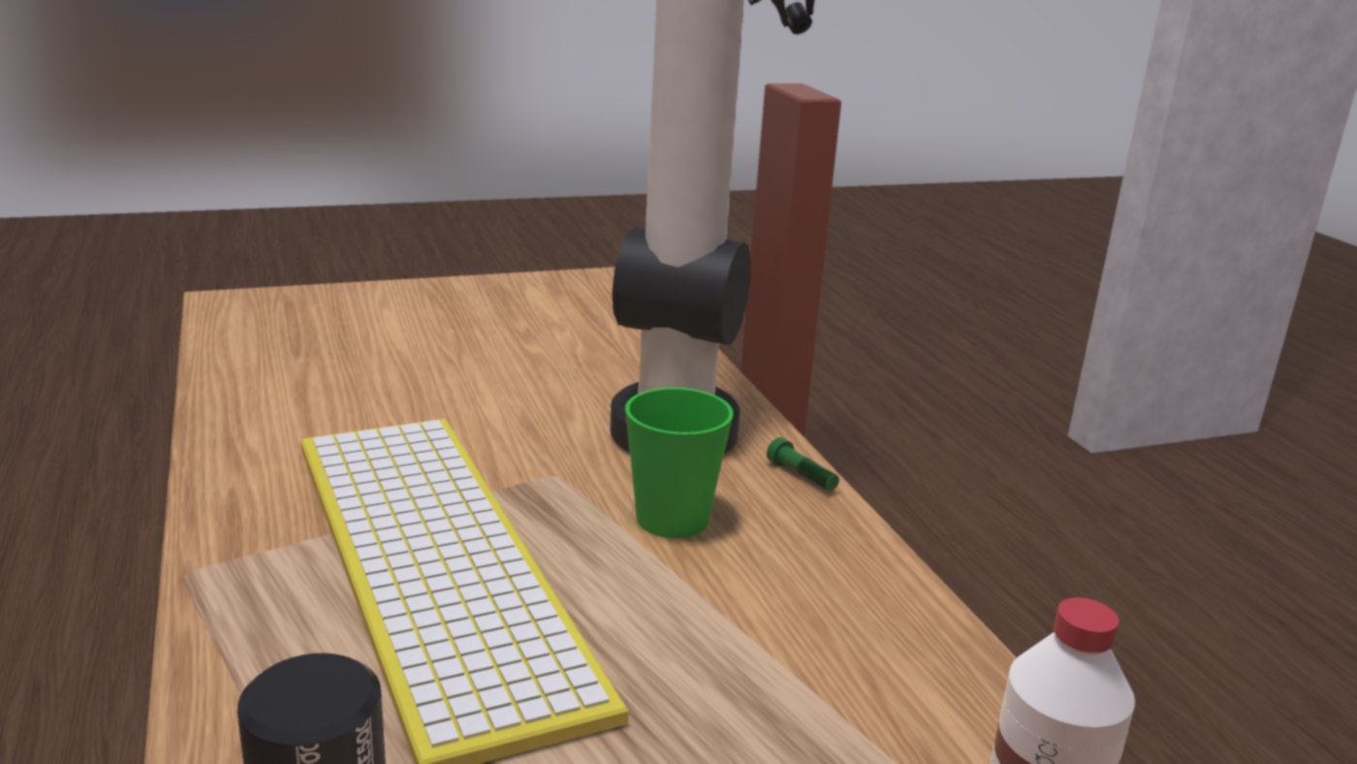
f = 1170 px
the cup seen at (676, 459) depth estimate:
893 millimetres
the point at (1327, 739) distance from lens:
2145 millimetres
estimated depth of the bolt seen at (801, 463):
1027 millimetres
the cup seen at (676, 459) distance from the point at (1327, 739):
1831 millimetres
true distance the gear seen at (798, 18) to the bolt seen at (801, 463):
520 millimetres
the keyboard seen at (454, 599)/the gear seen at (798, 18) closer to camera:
The keyboard
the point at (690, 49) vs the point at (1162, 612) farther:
The point at (1162, 612)
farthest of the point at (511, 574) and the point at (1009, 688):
The point at (511, 574)
